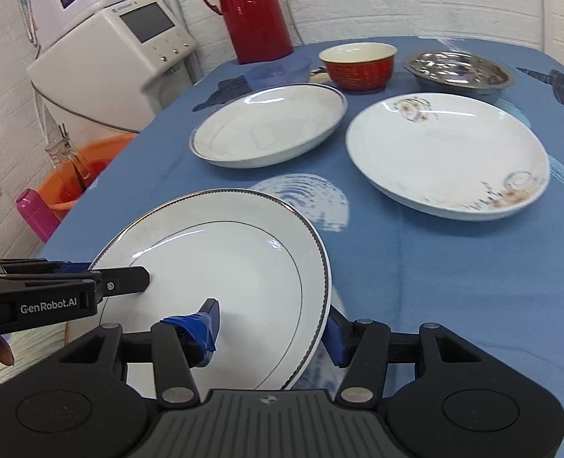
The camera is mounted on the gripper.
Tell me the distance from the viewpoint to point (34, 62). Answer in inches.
The distance from the camera to point (34, 62) is 21.8 inches.

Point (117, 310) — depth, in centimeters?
Point (117, 310) lies at roughly 16.6 centimeters from the camera.

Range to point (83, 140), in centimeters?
The camera is separated from point (83, 140) by 75.8 centimeters.

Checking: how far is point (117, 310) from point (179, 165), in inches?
Point (179, 165) lies at a distance from point (117, 310) of about 9.0 inches.

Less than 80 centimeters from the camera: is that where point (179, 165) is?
yes

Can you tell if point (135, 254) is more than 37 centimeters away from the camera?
no

